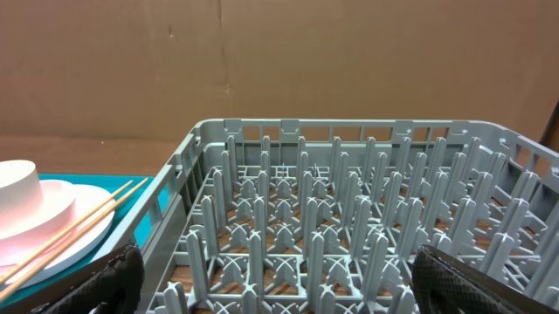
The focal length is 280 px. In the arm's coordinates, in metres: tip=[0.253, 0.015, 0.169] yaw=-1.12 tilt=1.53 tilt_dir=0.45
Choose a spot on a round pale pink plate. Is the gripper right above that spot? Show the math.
Round pale pink plate: at (92, 194)
Where the gripper would land: below the image
Gap right in the image ≈ -0.262 m
Gap up in the image ≈ 0.258 m
Image right, in the arm's axes = (cos(yaw), sin(yaw)) = (cos(-1.12), sin(-1.12)) = (0.436, -0.900)
Image up, in the arm's axes = (-sin(yaw), cos(yaw)) = (0.900, 0.436)
Move = gap right × image right + gap up × image up = -0.262 × (0.436, -0.900) + 0.258 × (0.900, 0.436) = (0.118, 0.348) m
Goal = tip + move = (0.253, 0.015) + (0.118, 0.348) = (0.371, 0.363) m
Length of the move = √(0.118² + 0.348²) = 0.367 m
Lined up (within 0.02 m)? 0.367 ≥ 0.02, so no
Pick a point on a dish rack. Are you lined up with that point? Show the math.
Dish rack: at (362, 201)
Where the gripper would land: below the image
Gap right in the image ≈ 0.083 m
Gap up in the image ≈ 0.160 m
Image right, in the arm's axes = (cos(yaw), sin(yaw)) = (cos(-1.12), sin(-1.12)) = (0.436, -0.900)
Image up, in the arm's axes = (-sin(yaw), cos(yaw)) = (0.900, 0.436)
Move = gap right × image right + gap up × image up = 0.083 × (0.436, -0.900) + 0.160 × (0.900, 0.436) = (0.180, -0.005) m
Goal = tip + move = (0.253, 0.015) + (0.180, -0.005) = (0.433, 0.010) m
Length of the move = √(0.180² + (-0.005)²) = 0.180 m
Lined up (within 0.02 m)? 0.180 ≥ 0.02, so no
